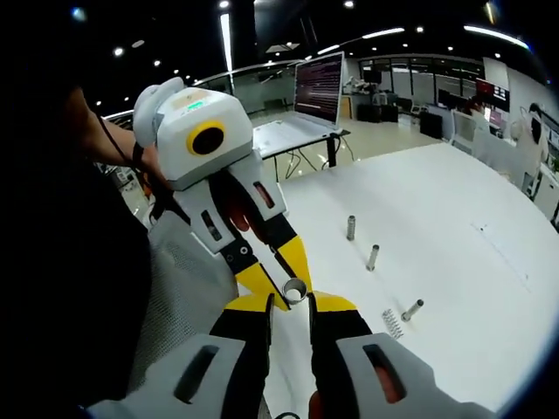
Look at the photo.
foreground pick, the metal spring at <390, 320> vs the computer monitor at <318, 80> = metal spring
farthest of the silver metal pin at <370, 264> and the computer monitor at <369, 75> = computer monitor
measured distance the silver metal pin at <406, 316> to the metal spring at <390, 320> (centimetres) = 2.6
